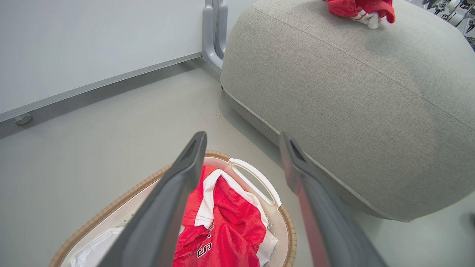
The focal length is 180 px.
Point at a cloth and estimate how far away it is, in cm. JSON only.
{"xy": [365, 11], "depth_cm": 30.9}
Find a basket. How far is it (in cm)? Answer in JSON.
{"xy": [112, 217], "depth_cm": 26.9}
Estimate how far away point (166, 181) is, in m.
0.075
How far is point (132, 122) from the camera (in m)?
0.541
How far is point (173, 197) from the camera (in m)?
0.071
